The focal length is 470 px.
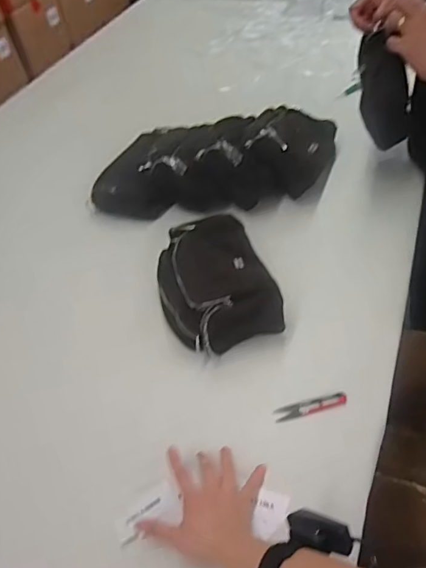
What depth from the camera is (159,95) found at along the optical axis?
160.5 centimetres

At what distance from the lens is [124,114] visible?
4.991 feet

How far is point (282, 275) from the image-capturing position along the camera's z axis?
2.714 ft

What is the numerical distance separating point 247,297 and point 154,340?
0.716ft

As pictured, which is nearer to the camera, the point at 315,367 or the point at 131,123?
the point at 315,367

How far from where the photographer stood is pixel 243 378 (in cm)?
73.8

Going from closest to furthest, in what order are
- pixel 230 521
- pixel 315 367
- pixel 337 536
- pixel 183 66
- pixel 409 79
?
pixel 337 536, pixel 230 521, pixel 315 367, pixel 409 79, pixel 183 66

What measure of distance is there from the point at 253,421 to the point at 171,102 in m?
1.173

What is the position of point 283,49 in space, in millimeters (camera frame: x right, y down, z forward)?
(251, -754, 1760)

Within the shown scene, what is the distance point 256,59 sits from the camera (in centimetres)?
173.6

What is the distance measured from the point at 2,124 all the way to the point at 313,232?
37.17 inches

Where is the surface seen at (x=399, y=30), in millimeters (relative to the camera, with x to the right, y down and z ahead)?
(321, -413, 872)

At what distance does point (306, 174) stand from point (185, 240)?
0.347 m

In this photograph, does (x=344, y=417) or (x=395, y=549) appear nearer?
(x=344, y=417)

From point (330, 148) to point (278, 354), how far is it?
606 millimetres

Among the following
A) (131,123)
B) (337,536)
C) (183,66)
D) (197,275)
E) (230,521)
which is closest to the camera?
(337,536)

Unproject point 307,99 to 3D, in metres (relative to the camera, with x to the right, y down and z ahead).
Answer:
(0.285, -0.515, 1.492)

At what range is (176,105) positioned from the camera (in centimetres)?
156.9

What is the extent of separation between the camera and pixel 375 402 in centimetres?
66.0

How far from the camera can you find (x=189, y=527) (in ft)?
1.657

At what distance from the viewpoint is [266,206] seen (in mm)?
1090

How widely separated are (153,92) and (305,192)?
0.728 meters

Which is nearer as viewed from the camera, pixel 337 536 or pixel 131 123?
pixel 337 536
